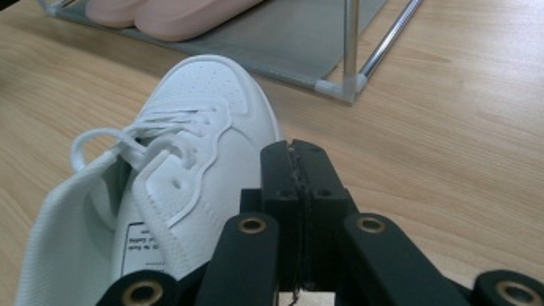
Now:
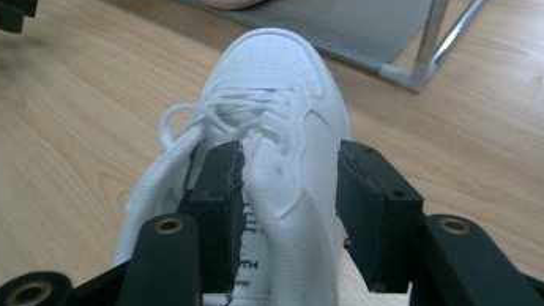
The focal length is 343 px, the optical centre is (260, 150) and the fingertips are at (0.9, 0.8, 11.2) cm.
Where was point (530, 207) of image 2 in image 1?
[454, 202]
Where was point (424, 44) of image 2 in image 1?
[347, 58]
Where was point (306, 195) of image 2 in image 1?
[205, 205]
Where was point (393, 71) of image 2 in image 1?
[327, 86]
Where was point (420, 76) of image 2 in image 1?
[350, 88]
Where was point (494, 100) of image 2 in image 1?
[420, 105]
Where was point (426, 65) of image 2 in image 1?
[354, 77]
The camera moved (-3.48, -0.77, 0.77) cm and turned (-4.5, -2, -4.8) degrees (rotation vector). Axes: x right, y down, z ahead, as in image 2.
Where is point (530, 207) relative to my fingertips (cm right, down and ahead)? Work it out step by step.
Match in image 1: (454, 202)
Lens distortion: small
With the camera's turn undone = (454, 202) rotated by (4.5, 2, 4.8) degrees = (464, 192)
Shift in x = 464 - 530 = -66 px
Pixels from centre = 464 - 260 = 204 px
Depth = (focal length * move right - pixels from centre * move ahead) / shift = (343 * (-3.48) - 204 * 0.77) / (-66) = (-1193.64 - 157.08) / (-66) = -1350.72 / (-66) = 20.5 cm
Right of the camera ~ 16.3 cm
Down from the camera ~ 3.4 cm
Offset = (right, down, depth) - fingertips = (16.3, 3.4, 20.5) - (0.9, 0.8, 11.2) = (15.4, 2.6, 9.3) cm
Would the fingertips close on that exact spot? no
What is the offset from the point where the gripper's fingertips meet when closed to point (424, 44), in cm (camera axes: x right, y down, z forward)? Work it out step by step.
Match in image 1: (347, 58)
Lens distortion: small
With the camera's turn undone = (347, 58) rotated by (4.5, 2, 4.8) degrees = (371, 36)
Shift in x = 371 - 424 = -53 px
Pixels from centre = 371 - 260 = 111 px
Depth = (focal length * move right - pixels from centre * move ahead) / shift = (343 * (-3.48) - 111 * 0.77) / (-53) = (-1193.64 - 85.47) / (-53) = -1279.11 / (-53) = 24.1 cm
Right of the camera = (x - centre x) * depth / focal length = (424 - 260) * 24.1 / 343 = 11.5 cm
Down from the camera = (y - centre y) * depth / focal length = (44 - 150) * 24.1 / 343 = -7.4 cm
Offset = (right, down, depth) - fingertips = (11.5, -7.4, 24.1) - (0.9, 0.8, 11.2) = (10.6, -8.2, 12.9) cm
Would the fingertips close on that exact spot? no
